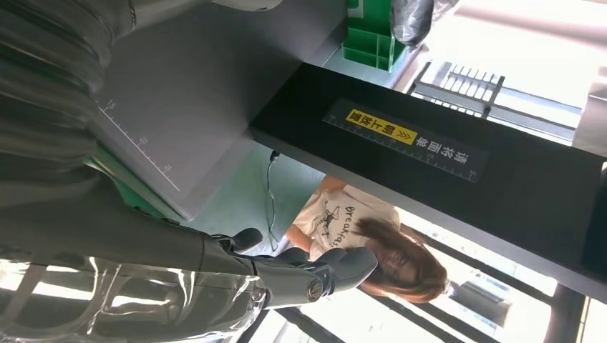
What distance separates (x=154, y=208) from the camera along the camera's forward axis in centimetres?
31.5

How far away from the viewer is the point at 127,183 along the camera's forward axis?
0.278 metres

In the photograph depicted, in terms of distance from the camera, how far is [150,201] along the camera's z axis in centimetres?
30.7
